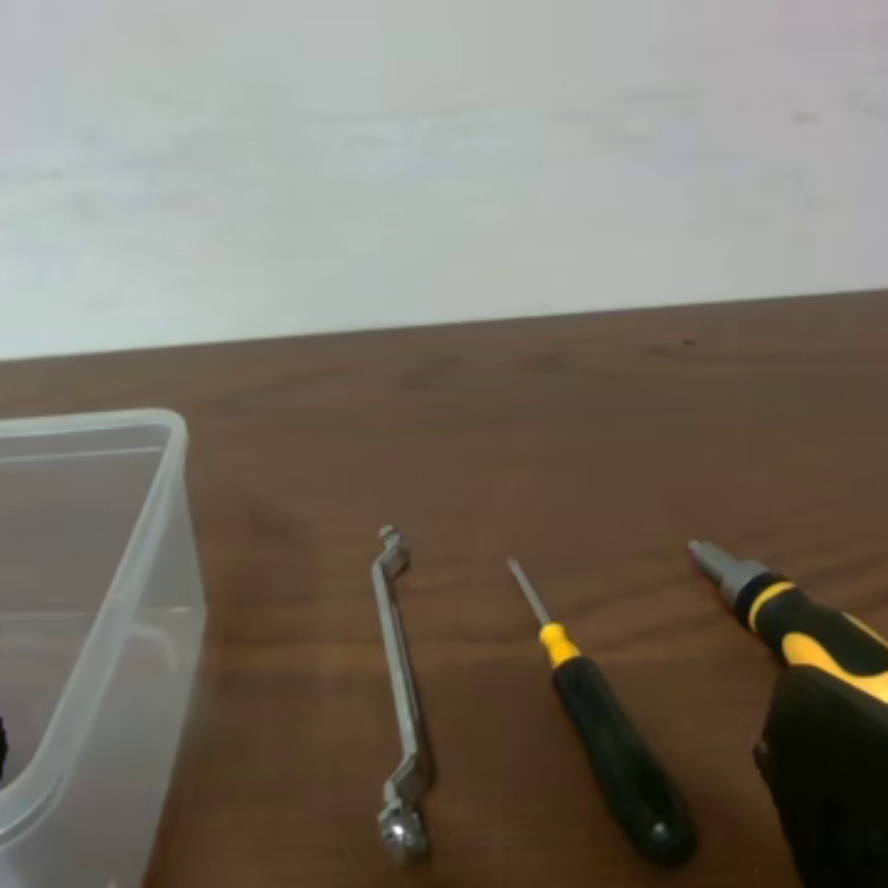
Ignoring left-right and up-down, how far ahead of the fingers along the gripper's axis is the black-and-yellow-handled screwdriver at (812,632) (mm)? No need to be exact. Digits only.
161
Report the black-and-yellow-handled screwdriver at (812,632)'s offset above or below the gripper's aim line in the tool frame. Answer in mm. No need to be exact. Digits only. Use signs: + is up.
-110
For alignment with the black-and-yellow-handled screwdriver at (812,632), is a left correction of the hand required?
no
